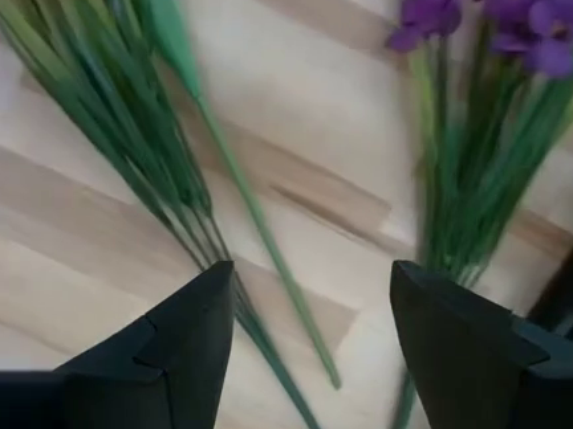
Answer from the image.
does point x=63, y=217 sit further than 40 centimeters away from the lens no
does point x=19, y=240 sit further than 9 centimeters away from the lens yes
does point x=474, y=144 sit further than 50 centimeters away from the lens no
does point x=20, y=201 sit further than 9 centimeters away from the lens yes
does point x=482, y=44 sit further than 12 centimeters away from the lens yes
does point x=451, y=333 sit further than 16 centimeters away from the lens no
